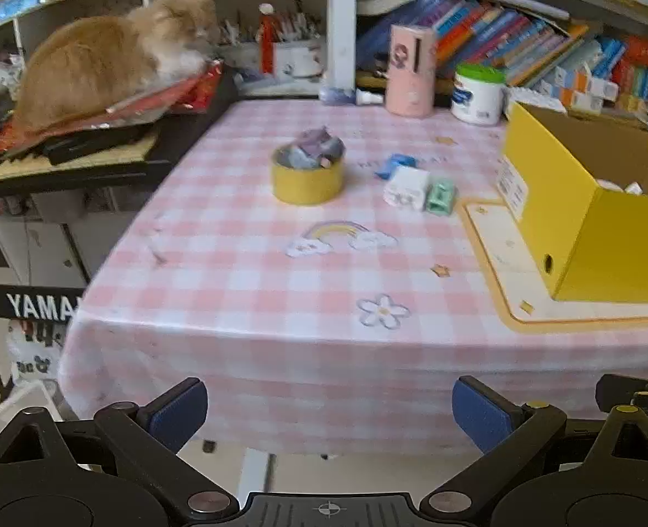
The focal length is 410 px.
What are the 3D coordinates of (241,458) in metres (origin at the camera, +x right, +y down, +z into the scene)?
(-0.206, 0.478, 0.919)

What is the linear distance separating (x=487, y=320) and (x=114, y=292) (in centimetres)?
31.4

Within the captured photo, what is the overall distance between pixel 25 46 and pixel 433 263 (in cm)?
105.9

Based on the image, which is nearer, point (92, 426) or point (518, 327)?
point (92, 426)

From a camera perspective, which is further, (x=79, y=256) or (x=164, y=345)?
(x=79, y=256)

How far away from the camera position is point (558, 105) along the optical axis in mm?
647

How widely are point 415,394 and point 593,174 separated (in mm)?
375

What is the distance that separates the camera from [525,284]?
337 mm

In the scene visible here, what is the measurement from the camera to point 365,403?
334 millimetres

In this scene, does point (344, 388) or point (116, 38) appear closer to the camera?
point (344, 388)

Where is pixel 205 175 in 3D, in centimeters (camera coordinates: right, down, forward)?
(-14.8, -11.2, 49.6)

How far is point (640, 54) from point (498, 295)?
0.85m

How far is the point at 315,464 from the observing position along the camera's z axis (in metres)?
0.91

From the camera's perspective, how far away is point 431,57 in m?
0.61

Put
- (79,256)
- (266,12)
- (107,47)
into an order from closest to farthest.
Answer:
1. (107,47)
2. (266,12)
3. (79,256)

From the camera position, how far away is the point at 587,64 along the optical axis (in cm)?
69.5

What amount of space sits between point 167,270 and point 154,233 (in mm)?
67

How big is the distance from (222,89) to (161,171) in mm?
252

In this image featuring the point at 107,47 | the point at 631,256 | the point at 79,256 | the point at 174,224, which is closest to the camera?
the point at 631,256

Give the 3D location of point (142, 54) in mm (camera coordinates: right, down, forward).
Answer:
(-313, -363, 598)

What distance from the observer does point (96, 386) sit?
0.35 m

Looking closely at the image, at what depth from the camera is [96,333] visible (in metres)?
0.31

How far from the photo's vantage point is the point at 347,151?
1.785ft
